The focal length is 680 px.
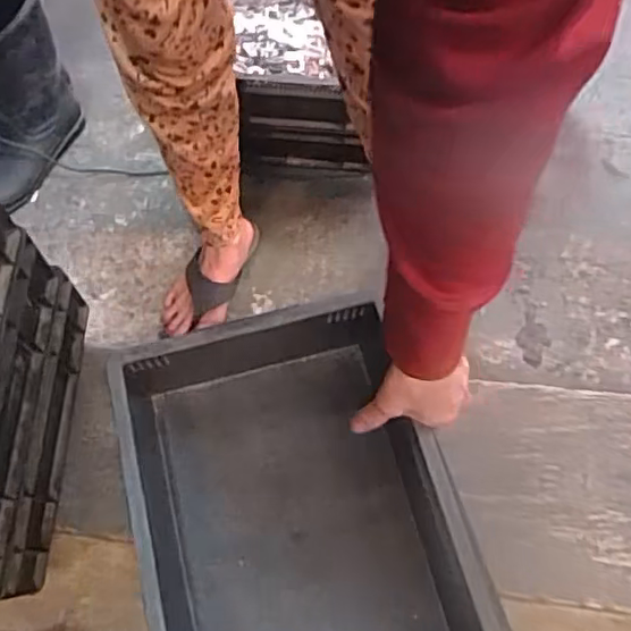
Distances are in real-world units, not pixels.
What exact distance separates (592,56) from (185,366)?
510 millimetres

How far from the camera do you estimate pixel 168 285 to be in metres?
1.06

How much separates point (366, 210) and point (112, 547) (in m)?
0.62

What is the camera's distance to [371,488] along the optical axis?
0.66 m

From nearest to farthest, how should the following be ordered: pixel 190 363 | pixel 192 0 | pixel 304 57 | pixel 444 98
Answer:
pixel 444 98 < pixel 192 0 < pixel 190 363 < pixel 304 57

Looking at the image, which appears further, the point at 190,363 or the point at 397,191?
the point at 190,363

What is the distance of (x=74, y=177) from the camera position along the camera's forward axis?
1.12 metres

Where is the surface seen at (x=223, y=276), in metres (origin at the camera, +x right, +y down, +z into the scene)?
(-0.137, -0.059, 0.975)

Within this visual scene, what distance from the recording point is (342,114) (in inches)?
39.66

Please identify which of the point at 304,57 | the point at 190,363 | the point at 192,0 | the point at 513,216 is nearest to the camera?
the point at 513,216

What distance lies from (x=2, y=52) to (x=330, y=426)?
0.69m

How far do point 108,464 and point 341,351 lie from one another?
0.30 metres

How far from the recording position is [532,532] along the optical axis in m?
0.76

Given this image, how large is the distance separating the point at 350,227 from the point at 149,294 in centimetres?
33.7

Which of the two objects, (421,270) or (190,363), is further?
(190,363)

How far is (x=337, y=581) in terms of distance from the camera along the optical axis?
0.63 m

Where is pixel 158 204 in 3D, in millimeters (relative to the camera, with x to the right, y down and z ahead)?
(-264, -186, 1098)

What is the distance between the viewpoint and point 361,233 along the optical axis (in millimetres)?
1076

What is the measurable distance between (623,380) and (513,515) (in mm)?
344

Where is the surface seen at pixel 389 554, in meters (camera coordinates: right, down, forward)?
(0.064, 0.212, 0.637)

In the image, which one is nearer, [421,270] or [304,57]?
[421,270]

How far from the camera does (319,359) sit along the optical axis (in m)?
0.70

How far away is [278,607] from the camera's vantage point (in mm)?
621
